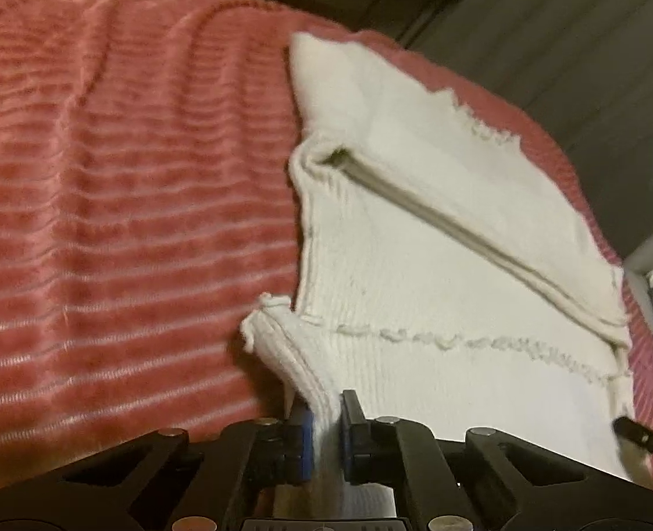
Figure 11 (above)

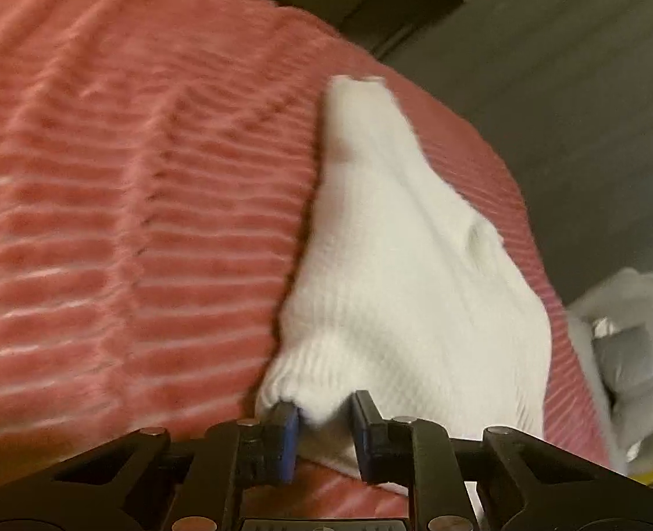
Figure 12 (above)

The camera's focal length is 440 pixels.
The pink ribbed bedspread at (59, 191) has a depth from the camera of 5.7 inches.
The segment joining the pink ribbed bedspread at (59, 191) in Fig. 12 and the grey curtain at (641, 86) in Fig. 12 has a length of 54.0 inches.
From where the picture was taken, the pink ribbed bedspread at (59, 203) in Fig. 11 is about 5.6 inches away.
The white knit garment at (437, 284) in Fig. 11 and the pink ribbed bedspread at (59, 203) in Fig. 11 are 7.8 inches apart.
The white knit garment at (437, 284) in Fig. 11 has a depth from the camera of 9.6 inches.
